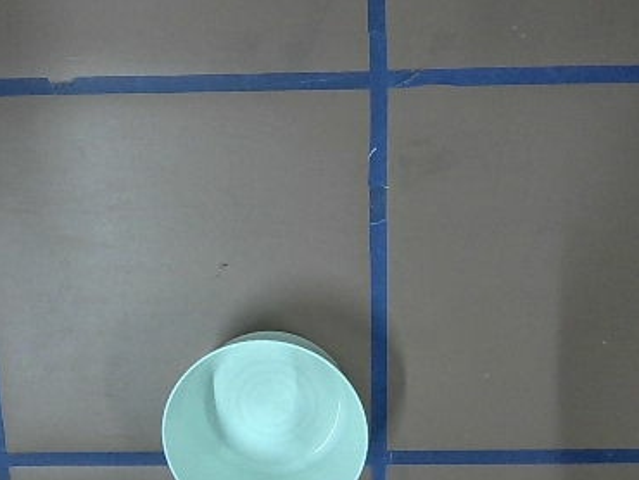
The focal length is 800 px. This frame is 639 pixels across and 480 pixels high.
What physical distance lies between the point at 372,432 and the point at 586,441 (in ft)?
0.44

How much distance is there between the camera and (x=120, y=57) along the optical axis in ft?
1.48

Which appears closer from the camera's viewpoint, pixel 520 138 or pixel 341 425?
pixel 520 138

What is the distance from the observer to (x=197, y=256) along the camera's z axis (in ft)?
1.57

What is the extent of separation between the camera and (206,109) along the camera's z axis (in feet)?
1.50

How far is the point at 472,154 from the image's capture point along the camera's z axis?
457mm

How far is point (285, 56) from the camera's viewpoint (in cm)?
44.7

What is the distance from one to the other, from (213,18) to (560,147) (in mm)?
209

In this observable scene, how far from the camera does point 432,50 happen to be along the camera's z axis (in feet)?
1.46

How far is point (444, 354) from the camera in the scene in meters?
0.49

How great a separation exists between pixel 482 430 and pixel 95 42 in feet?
1.07

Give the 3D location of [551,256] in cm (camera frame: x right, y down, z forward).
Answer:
(13.7, 1.0, 47.1)

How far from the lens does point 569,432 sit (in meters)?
0.50

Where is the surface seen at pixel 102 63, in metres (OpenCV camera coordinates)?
(-0.122, -0.100, 0.452)

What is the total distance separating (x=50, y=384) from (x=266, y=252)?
0.16 meters

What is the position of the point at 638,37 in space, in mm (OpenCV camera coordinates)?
(176, -112, 438)

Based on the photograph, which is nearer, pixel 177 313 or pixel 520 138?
pixel 520 138

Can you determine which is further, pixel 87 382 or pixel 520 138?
pixel 87 382

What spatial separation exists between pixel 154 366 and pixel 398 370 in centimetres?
15.0

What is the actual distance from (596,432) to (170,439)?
0.853 ft

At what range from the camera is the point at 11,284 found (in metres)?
0.49
